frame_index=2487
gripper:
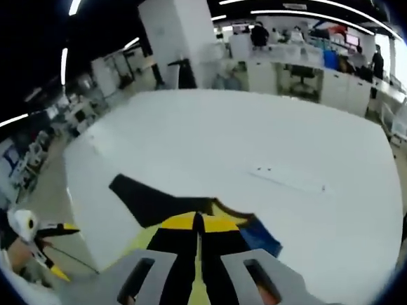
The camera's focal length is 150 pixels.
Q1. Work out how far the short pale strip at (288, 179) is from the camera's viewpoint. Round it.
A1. 0.4 meters.

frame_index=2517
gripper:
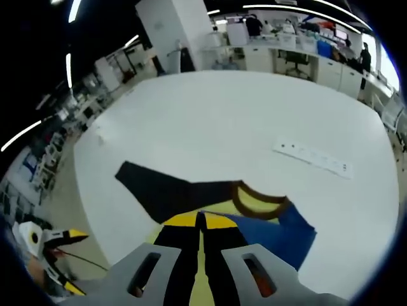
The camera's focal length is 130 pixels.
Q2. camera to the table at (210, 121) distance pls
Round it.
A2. 0.5 meters.

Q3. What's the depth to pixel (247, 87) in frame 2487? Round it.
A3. 2.4 meters.

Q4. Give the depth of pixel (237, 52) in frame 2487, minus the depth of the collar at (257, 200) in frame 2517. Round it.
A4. 1.6 meters.

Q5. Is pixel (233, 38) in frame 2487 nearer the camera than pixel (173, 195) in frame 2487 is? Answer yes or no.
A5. No.

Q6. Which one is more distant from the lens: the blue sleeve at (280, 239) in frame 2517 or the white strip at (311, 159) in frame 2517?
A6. The white strip.

